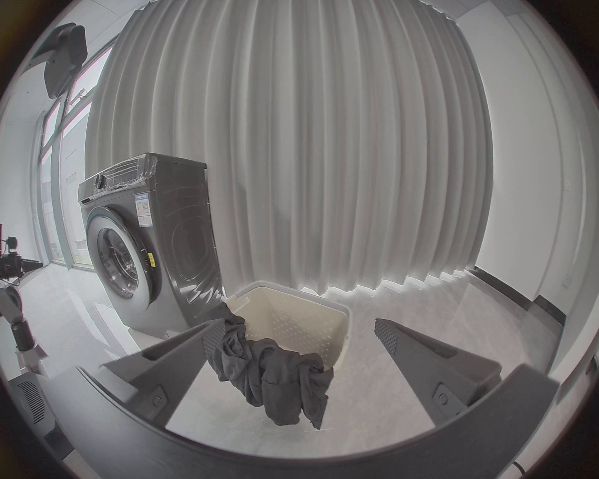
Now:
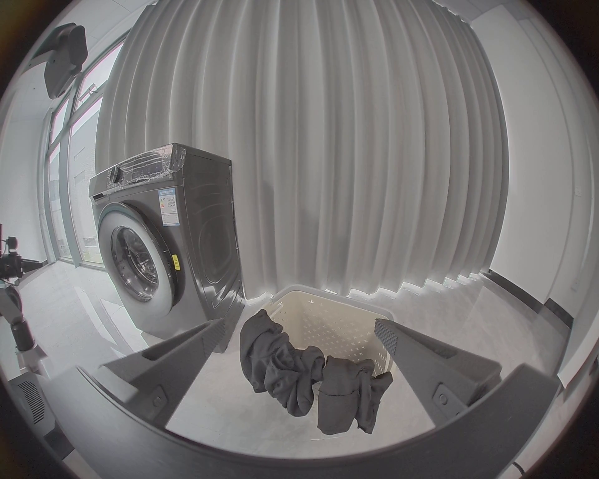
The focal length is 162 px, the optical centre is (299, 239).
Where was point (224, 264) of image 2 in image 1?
[199, 263]
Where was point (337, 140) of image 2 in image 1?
[308, 140]
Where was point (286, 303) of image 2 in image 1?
[253, 298]
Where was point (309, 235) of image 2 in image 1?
[283, 234]
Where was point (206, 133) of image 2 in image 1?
[184, 138]
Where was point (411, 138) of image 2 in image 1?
[385, 135]
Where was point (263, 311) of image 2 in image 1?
[223, 303]
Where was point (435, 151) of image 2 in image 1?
[412, 148]
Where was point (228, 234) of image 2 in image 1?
[204, 234]
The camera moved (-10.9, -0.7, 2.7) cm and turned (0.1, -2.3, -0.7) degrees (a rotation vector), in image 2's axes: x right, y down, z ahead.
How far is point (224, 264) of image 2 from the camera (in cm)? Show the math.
Same point in image 1: (199, 263)
Lens distortion: too large to triangulate
Depth ≈ 68.5 cm
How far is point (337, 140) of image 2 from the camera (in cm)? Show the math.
Same point in image 1: (308, 140)
Lens distortion: too large to triangulate
Depth ≈ 75.3 cm
